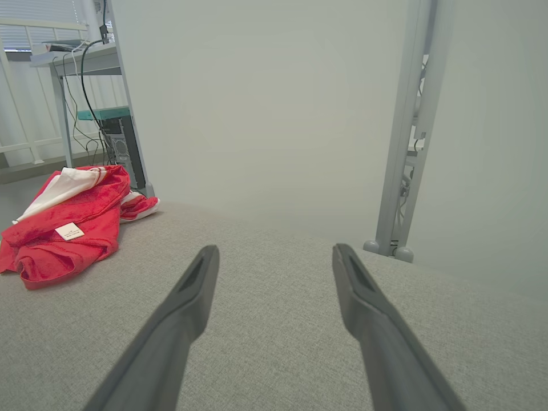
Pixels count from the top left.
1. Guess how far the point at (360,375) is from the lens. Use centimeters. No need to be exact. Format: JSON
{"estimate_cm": 21}
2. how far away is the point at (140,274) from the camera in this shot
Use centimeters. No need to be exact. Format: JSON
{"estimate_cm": 35}
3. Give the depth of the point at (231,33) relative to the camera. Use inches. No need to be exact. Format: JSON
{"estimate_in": 29}
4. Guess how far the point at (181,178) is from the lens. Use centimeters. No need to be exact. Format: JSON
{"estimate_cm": 109}
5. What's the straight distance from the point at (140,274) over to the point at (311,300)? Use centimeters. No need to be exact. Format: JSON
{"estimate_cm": 22}
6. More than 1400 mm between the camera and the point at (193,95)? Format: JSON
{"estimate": false}
